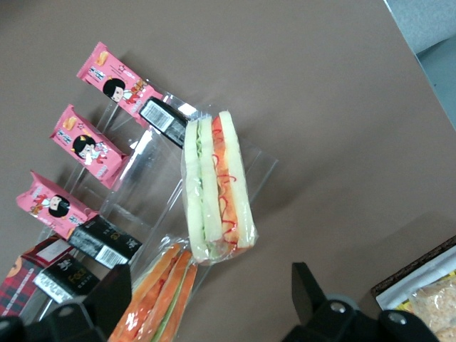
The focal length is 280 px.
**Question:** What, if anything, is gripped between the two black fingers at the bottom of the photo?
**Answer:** Nothing is gripped between the fingers.

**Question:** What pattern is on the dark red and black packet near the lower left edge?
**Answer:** A plaid check

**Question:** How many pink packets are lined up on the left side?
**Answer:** There are three pink packets.

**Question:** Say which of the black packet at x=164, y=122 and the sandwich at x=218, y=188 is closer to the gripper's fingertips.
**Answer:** the sandwich

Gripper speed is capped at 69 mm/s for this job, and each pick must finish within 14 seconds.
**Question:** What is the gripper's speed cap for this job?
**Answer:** The gripper's speed is capped at 69 mm/s.

